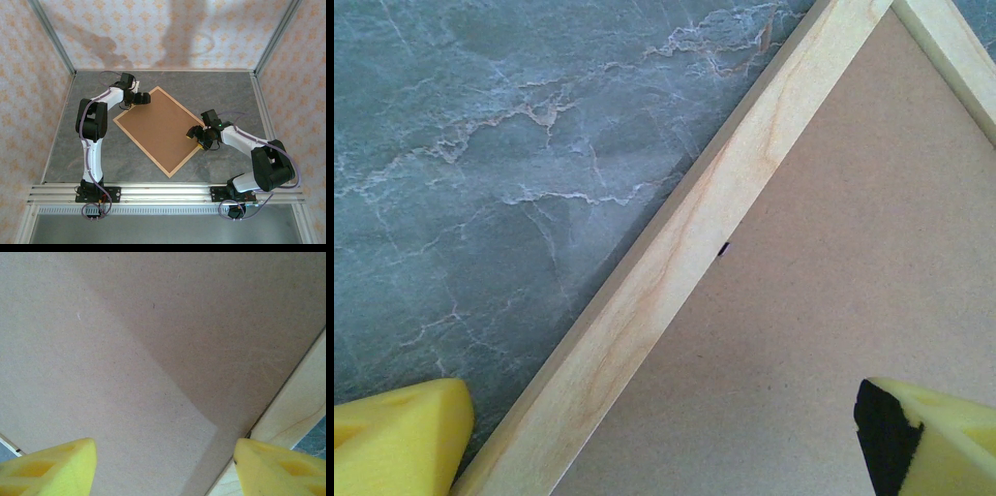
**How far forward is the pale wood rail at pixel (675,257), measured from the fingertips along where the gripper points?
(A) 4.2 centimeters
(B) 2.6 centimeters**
(B) 2.6 centimeters

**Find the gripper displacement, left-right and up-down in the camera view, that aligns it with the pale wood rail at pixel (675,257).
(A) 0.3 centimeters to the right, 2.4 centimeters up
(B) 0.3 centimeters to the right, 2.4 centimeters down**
(A) 0.3 centimeters to the right, 2.4 centimeters up

